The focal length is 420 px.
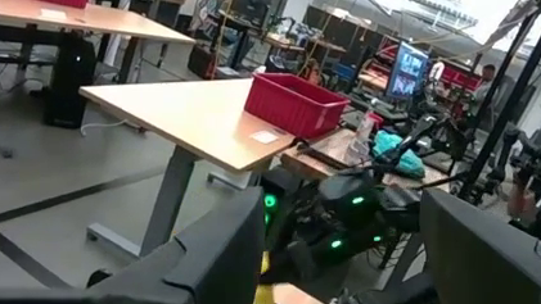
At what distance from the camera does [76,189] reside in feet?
8.602

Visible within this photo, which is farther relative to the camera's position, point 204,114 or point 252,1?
point 252,1

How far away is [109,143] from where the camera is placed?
11.000ft

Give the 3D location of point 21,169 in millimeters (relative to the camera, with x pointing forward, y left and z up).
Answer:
(2620, 1478, -104)

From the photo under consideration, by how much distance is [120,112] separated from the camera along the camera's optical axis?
1669 millimetres

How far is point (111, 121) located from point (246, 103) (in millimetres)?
1935

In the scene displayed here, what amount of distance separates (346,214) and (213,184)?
269.0 centimetres

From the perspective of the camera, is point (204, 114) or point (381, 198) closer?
point (381, 198)

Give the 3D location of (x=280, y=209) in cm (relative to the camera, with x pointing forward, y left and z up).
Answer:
(203.4, -5.4, -27.9)

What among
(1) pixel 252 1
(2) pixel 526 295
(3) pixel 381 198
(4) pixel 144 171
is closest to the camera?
(2) pixel 526 295

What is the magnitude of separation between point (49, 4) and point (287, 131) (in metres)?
1.957

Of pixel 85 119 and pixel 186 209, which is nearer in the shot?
pixel 186 209

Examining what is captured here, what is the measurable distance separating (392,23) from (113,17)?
3.361 metres

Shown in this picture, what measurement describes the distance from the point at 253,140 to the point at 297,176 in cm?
31.3

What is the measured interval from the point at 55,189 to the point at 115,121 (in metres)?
1.318

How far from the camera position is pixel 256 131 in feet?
6.582

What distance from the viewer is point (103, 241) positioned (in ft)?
7.234

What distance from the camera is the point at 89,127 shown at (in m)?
3.500

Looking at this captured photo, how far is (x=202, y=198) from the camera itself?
2953mm

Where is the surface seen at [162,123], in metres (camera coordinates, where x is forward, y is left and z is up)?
(1.667, 0.417, 0.112)

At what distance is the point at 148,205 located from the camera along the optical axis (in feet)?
8.876

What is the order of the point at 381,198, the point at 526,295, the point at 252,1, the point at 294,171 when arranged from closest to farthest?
1. the point at 526,295
2. the point at 381,198
3. the point at 294,171
4. the point at 252,1

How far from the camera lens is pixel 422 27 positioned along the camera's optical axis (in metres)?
5.032
